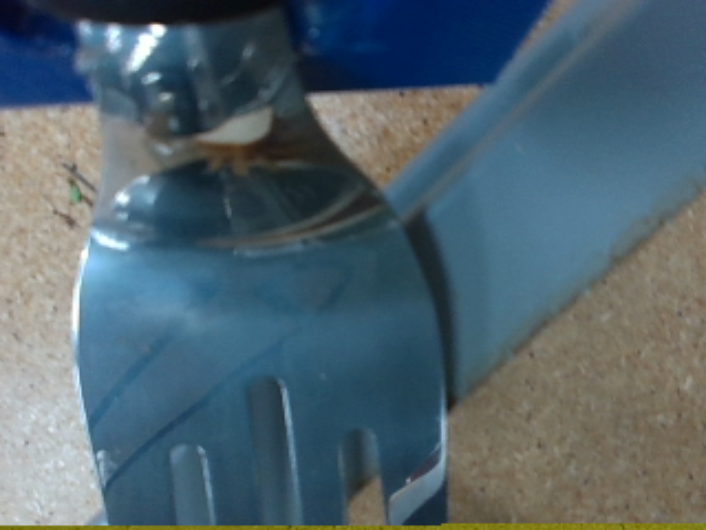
I'd like the distance from the camera to the spot at pixel (471, 330). Give it in mm. Roughly is fine. Format: JSON
=> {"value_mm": 87}
I'd like the distance from the camera to the spot at pixel (561, 126). Give it in mm. Roughly is fine. Format: JSON
=> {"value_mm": 81}
Find the depth of the spot at pixel (31, 319). Give it in mm. Roughly is fine. Format: JSON
=> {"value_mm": 163}
Let me know the depth of the spot at pixel (159, 188). Give it in mm. Roughly is fine. Format: JSON
=> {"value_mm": 77}
